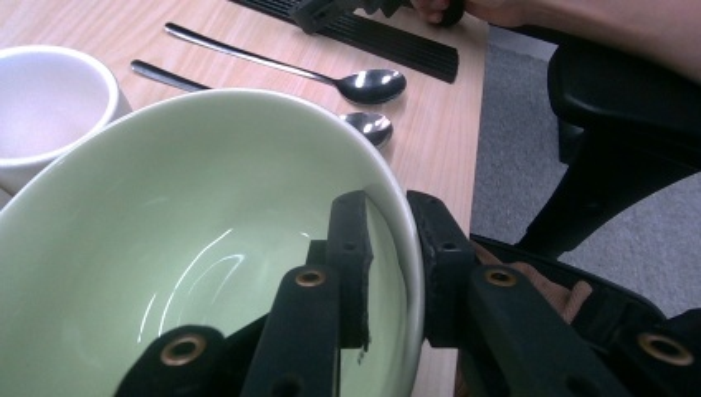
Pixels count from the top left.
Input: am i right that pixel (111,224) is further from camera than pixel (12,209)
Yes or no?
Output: yes
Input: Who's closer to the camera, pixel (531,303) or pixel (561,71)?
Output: Should be pixel (531,303).
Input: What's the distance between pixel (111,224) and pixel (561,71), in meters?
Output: Somewhere around 0.309 m.
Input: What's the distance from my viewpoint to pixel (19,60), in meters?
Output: Looks like 0.155 m.
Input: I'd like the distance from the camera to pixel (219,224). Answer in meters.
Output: I'd say 0.173 m.
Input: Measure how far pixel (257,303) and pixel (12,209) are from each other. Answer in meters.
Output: I get 0.100 m.
